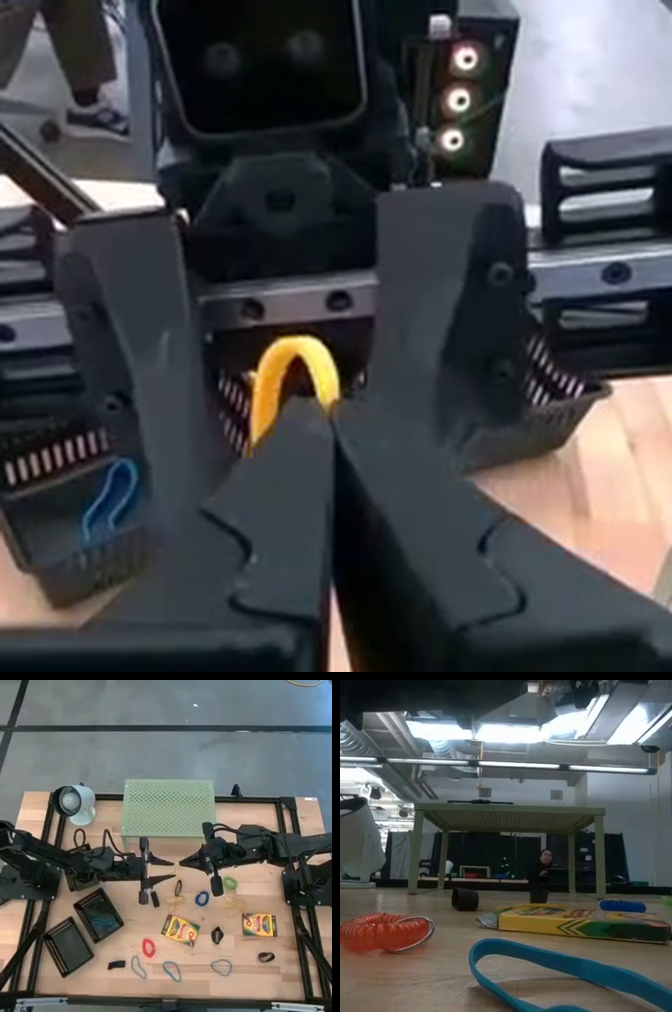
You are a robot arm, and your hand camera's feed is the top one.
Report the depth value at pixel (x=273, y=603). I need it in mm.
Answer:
about 62 mm
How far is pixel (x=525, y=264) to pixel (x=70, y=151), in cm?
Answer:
about 248.6 cm
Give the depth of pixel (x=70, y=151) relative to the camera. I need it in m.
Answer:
about 2.489 m
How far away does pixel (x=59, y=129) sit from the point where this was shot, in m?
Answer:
about 2.572 m
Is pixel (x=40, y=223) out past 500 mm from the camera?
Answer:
no
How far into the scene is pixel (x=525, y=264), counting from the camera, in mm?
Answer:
about 190 mm
